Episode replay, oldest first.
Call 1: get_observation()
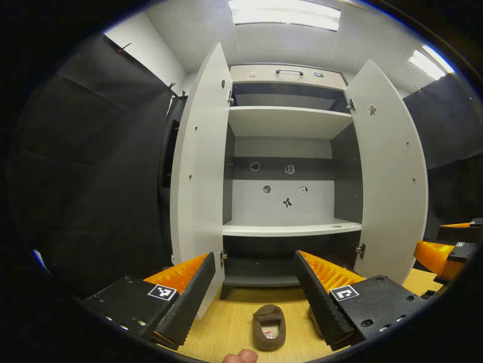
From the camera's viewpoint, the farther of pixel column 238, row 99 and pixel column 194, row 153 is pixel column 238, row 99.
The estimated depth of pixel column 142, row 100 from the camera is 823 millimetres.
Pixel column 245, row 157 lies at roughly 757 millimetres from the camera.
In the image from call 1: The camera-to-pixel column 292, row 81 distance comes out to 539 millimetres.
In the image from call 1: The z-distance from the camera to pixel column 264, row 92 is 623 millimetres.
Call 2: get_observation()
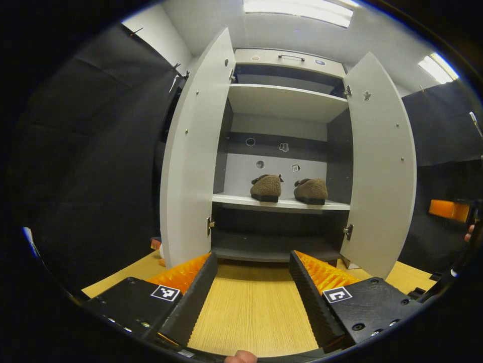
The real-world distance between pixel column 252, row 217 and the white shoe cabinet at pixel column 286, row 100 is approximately 592 millimetres.
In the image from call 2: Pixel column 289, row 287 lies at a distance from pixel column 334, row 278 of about 444 millimetres.
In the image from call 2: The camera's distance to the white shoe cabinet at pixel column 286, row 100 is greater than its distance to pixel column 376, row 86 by 311 millimetres.
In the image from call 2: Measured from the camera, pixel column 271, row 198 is 454 millimetres away.
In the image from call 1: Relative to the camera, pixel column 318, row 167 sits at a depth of 715 millimetres.
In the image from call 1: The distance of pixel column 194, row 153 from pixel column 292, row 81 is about 565 millimetres.
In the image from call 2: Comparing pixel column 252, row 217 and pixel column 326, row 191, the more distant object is pixel column 252, row 217.
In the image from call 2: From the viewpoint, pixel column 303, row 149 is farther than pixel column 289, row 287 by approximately 354 millimetres.
